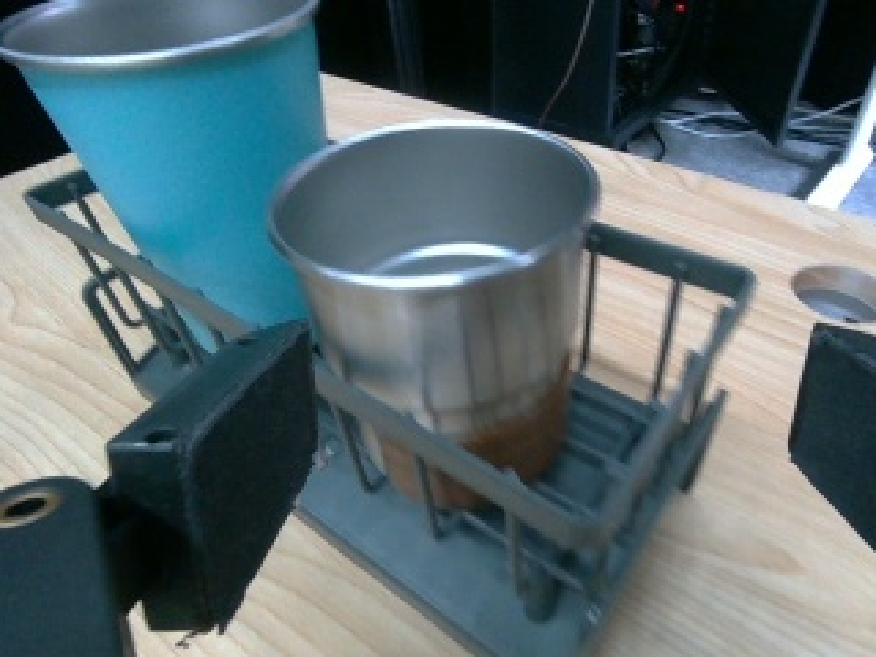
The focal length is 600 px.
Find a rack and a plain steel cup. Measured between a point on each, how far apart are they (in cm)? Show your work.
Rack: at (472, 554), depth: about 18.8 cm
Plain steel cup: at (433, 217), depth: about 18.9 cm
Difference across the image: about 10.8 cm
Depth difference = 18.9 - 18.8 = 0.1 cm
Distance = sqrt(difference across the image^2 + depth difference^2) = sqrt(10.8^2 + 0.1^2) = 10.8 cm
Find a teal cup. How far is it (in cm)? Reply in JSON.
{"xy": [173, 86], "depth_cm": 14.1}
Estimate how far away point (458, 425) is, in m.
0.147
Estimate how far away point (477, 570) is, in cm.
18.5
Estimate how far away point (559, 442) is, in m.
0.183
